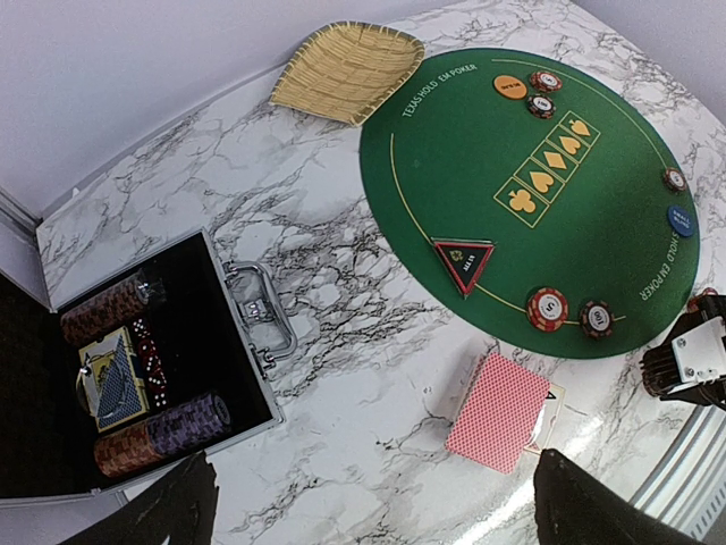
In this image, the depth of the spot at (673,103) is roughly 501 mm.
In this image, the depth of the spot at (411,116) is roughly 451 mm.
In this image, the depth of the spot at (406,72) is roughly 448 mm.
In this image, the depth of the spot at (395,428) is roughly 321 mm.
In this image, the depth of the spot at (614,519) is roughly 55 mm.
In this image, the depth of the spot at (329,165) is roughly 423 mm.
